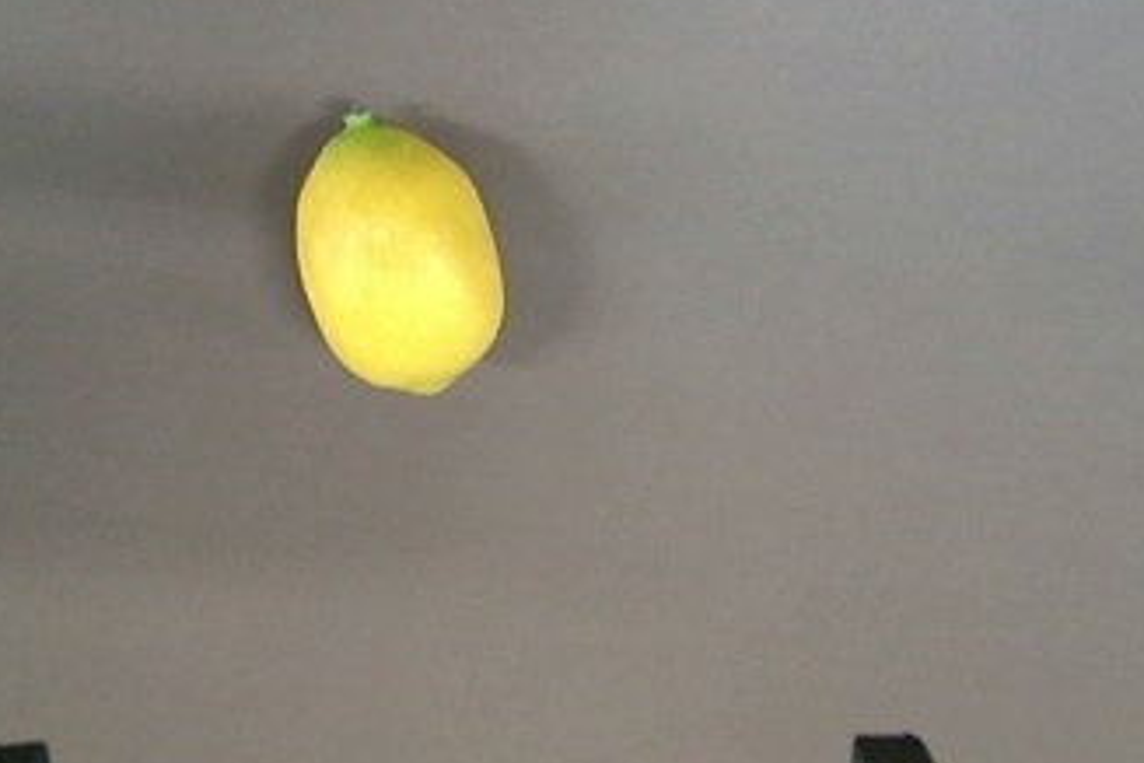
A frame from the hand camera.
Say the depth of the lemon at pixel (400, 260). 41.2 cm
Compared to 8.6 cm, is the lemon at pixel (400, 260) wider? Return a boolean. false
